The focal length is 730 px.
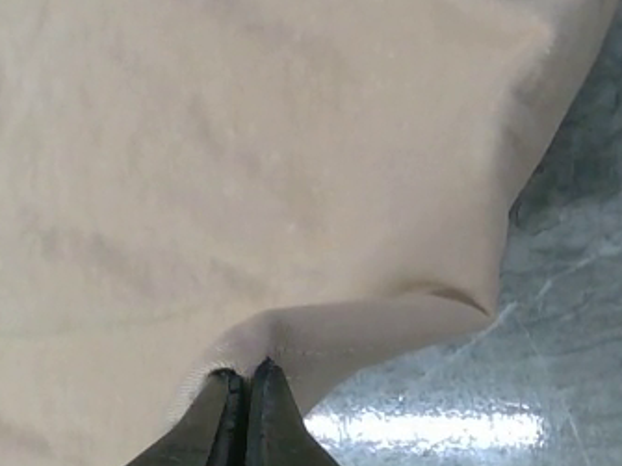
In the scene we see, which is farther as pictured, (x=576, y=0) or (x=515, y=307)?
(x=515, y=307)

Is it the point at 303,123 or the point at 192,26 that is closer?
the point at 303,123

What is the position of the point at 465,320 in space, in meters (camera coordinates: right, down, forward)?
(0.049, 0.028, 0.235)

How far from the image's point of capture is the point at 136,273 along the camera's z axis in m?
0.333

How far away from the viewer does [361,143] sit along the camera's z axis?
275 millimetres

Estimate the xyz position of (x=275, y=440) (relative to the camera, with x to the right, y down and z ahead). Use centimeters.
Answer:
(-0.5, 2.9, 9.8)

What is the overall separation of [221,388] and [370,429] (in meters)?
0.177

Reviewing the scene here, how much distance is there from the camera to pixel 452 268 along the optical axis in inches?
9.49

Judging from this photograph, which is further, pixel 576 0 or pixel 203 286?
pixel 203 286

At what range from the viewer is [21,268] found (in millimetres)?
366

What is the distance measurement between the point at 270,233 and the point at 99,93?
11.0cm

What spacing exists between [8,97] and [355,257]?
0.680 feet

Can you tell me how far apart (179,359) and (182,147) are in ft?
0.313

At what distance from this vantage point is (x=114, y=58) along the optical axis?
0.331 metres

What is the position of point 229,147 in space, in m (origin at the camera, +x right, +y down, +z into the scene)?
(-0.034, -0.035, 0.305)

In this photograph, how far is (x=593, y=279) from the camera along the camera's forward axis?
24.6 cm

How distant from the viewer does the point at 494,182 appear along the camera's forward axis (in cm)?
23.7

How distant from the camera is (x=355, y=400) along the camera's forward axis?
291 millimetres

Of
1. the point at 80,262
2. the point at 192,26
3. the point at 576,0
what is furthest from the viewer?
the point at 80,262

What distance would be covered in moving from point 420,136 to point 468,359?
0.083m

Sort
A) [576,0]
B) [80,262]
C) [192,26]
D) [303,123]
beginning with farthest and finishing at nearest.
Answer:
[80,262] → [192,26] → [303,123] → [576,0]

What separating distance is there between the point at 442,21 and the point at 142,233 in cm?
16.0

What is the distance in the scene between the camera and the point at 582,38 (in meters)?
0.233
